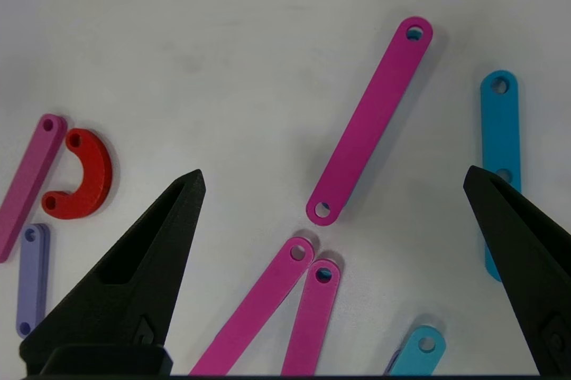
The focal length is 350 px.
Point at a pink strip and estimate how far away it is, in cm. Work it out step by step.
Pixel: (369, 120)
Opposite edges: (353, 113), (385, 129)
Apparent size = sqrt((385 - 353)^2 + (129 - 113)^2) = 36 px
Physical size: about 2.1 cm
Distance from the camera = focal length * physical size / apparent size = 350 * 2.1 / 36 = 20.4 cm
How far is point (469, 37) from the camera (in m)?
0.20
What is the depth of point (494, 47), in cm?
19.9
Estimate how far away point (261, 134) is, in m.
0.22
